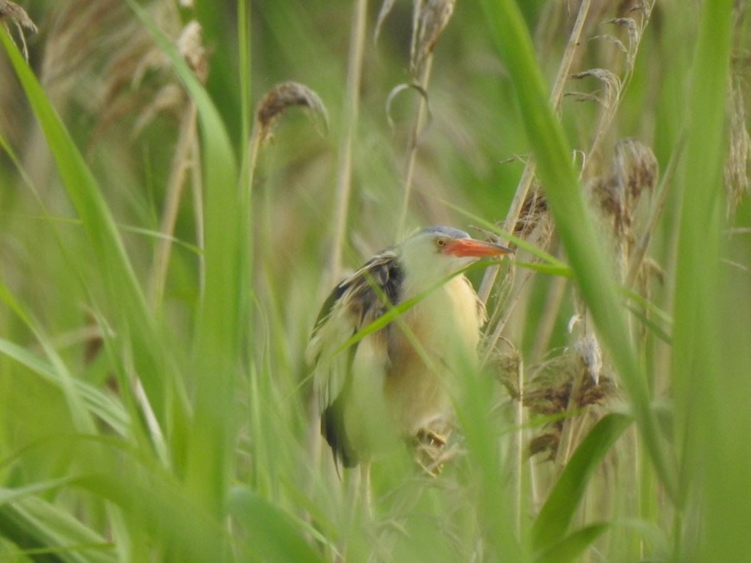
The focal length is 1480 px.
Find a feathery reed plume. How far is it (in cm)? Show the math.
Position in the image: (624, 192)
Opposite edges: (621, 278), (633, 139)
Size in pixels = sqrt((633 - 621)^2 + (278 - 139)^2) = 140 px
Physical size: about 9.0 cm
Depth = focal length * physical size / size in pixels = 1480 * 9.0 / 140 = 95.1 cm
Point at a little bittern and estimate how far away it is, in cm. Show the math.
Position in the image: (399, 348)
Opposite edges: (341, 461), (455, 229)
Size in pixels = sqrt((455 - 341)^2 + (461 - 229)^2) = 258 px
Physical size: about 20.6 cm
Depth = focal length * physical size / size in pixels = 1480 * 20.6 / 258 = 118.2 cm
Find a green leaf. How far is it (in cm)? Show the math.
Position in the image: (575, 480)
Opposite edges: (534, 548), (617, 413)
Size in pixels = sqrt((617 - 534)^2 + (548 - 413)^2) = 158 px
Physical size: about 9.3 cm
Depth = focal length * physical size / size in pixels = 1480 * 9.3 / 158 = 87.1 cm
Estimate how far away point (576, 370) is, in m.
0.986
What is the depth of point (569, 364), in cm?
99.0
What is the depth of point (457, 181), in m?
1.373
